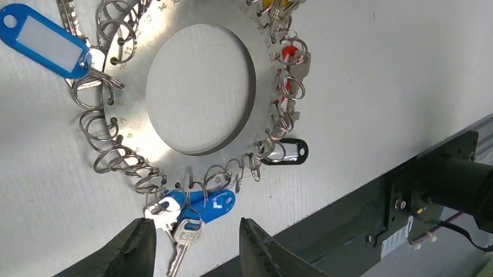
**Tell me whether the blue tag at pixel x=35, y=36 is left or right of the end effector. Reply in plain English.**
Left.

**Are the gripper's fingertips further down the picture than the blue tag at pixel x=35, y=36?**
Yes.

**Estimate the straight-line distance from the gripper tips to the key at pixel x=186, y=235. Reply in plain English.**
Looks like 0.132 m.

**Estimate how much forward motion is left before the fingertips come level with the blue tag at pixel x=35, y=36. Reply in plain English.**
Roughly 0.095 m.

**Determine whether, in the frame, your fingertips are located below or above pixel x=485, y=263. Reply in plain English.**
In the frame, the fingertips are above pixel x=485, y=263.

